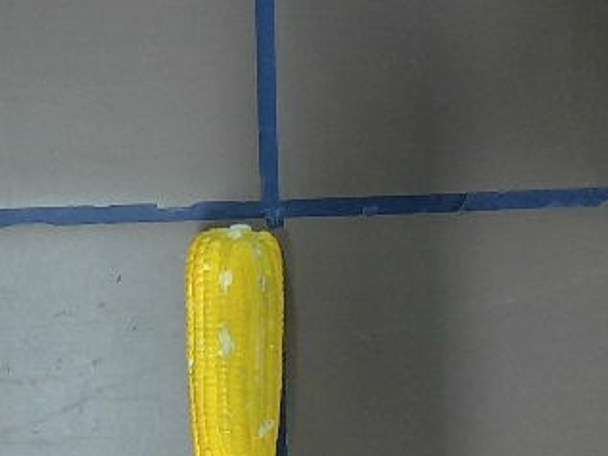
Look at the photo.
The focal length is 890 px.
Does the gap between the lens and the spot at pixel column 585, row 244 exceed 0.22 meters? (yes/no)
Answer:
Yes
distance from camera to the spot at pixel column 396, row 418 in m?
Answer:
Approximately 0.504 meters
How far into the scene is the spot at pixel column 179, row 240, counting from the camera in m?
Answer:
Approximately 0.481 meters
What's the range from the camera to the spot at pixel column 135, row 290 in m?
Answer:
Approximately 0.481 meters
